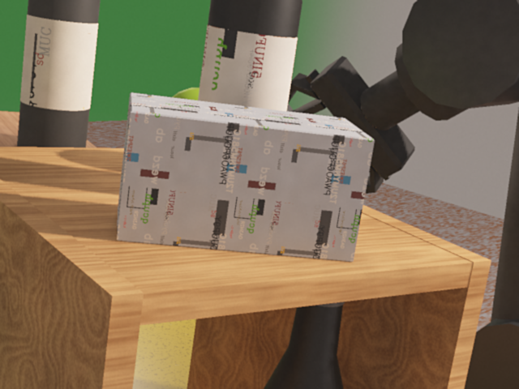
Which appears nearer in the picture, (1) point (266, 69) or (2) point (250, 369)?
(1) point (266, 69)

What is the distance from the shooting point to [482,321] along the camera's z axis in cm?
336.4

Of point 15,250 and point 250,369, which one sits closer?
point 15,250

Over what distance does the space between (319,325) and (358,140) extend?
0.130 meters

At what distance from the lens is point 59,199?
0.547m

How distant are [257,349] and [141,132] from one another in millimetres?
316

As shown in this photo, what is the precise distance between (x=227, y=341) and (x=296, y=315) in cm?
22.1

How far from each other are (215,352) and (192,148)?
354mm

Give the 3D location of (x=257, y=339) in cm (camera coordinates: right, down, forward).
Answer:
(-0.2, 12.1, 73.3)

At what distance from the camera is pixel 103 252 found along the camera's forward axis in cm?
46.1

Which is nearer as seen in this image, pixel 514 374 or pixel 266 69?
pixel 266 69

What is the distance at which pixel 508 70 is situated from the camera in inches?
27.49

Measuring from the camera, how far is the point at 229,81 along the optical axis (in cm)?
56.6

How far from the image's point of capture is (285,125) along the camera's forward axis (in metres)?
0.492

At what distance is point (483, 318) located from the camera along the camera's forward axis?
340.1cm

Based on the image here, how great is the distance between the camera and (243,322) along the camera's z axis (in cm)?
75.0

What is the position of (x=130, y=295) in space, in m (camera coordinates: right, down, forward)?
(-0.059, 0.047, 0.408)
